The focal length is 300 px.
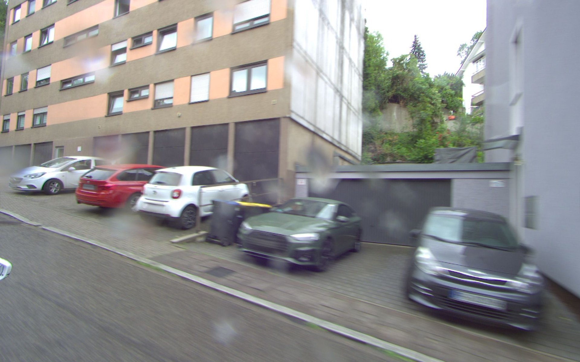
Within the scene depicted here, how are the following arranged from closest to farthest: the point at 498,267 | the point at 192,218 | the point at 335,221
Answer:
the point at 498,267, the point at 335,221, the point at 192,218

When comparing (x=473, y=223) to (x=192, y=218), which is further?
(x=192, y=218)

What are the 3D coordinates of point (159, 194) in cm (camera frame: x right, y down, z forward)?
(-340, 12, 769)

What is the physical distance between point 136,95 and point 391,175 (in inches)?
530

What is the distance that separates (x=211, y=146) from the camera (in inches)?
510

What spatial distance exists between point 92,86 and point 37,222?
13.1 meters

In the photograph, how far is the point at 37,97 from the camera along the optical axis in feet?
65.9

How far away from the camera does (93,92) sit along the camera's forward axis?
1711 cm

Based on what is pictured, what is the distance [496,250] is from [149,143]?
14661 mm

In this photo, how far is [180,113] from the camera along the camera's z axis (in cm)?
1378

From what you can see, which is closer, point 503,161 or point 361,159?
point 503,161

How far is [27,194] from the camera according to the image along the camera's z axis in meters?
11.4

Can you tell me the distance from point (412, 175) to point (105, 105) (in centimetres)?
1629

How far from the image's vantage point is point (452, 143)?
23.2 metres

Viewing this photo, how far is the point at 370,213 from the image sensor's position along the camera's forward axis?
10.6 metres

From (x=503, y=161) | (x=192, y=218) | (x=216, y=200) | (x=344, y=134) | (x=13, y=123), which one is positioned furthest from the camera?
(x=13, y=123)

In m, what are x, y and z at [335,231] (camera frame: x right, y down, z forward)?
(0.92, 0.86, 6.23)

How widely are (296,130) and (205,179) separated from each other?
470 centimetres

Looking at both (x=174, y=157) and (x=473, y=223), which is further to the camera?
(x=174, y=157)

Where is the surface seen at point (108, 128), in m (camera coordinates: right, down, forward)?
(-10.01, -3.22, 16.29)

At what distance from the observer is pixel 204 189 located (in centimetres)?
825

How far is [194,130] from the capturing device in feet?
44.1

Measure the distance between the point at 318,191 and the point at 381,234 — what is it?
2.79 m
